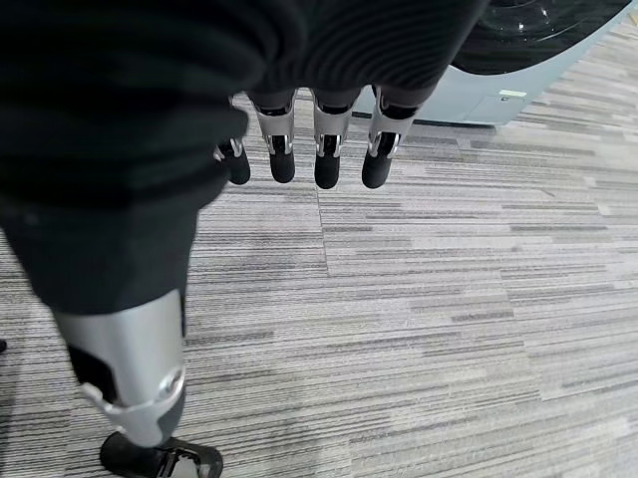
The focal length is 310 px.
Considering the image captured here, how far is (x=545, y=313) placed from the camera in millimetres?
786

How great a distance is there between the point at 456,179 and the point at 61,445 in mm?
1033

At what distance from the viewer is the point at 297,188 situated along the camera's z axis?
0.75 meters

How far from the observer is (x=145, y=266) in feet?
0.18

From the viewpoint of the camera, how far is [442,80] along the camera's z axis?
719 mm

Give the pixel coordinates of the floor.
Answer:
(449, 300)

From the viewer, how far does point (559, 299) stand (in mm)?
813

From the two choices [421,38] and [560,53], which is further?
[560,53]

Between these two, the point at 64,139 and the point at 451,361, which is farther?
the point at 451,361

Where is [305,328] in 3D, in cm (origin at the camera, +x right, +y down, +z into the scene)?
(0.4, 14.9, 63.6)

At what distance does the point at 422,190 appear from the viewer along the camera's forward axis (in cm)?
84.1

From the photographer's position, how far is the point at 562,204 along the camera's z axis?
942 millimetres

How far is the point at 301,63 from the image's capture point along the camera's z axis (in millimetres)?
75

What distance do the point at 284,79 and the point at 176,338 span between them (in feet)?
0.22

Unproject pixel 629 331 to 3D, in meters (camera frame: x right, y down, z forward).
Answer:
(0.872, 0.204, 0.827)

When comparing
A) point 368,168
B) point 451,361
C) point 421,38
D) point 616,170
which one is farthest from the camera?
point 616,170

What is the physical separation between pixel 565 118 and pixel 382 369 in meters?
1.16

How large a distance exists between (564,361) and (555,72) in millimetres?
678
